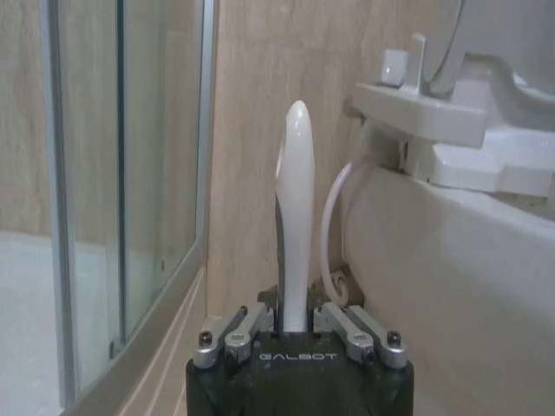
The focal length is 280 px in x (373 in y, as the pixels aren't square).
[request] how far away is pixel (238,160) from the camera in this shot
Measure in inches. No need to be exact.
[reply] 32 inches
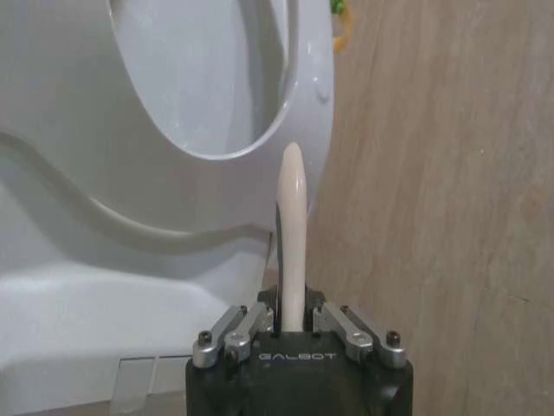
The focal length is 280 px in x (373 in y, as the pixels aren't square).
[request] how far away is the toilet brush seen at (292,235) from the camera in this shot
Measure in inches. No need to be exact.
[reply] 6 inches
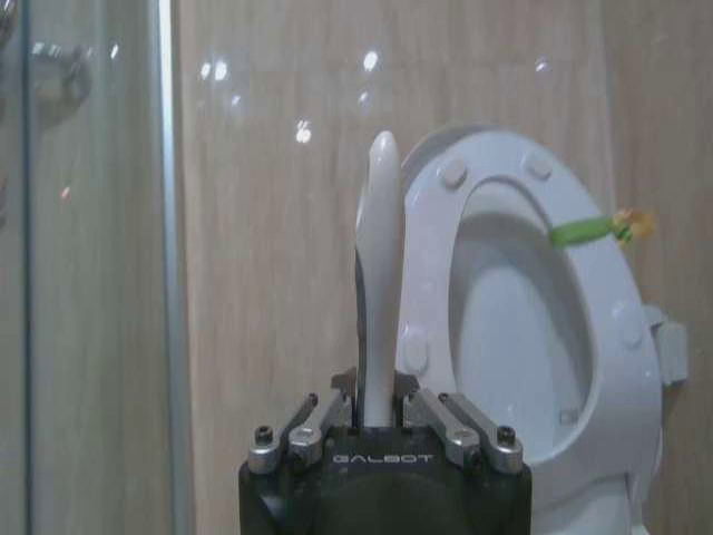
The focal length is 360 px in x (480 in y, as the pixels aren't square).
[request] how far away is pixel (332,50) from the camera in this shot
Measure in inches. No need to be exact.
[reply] 37 inches
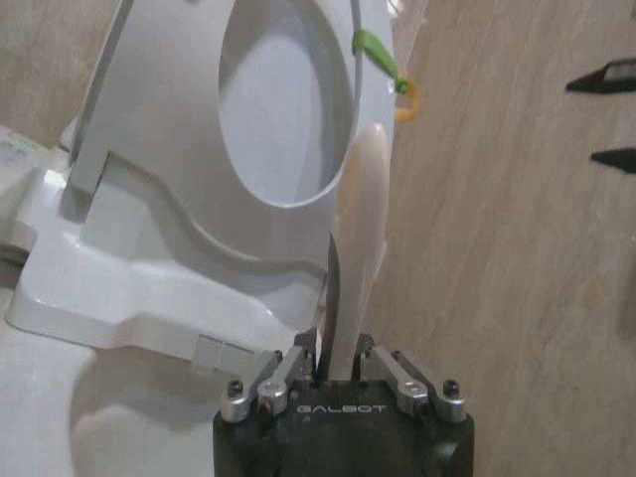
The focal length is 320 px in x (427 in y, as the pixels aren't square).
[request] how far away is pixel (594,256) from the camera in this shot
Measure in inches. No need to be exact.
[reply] 22 inches
